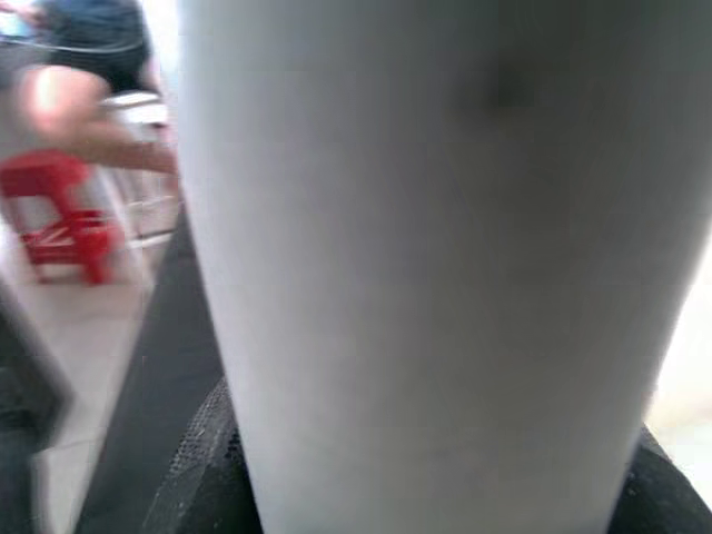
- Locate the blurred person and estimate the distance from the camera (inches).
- x=77, y=77, 35.5 inches
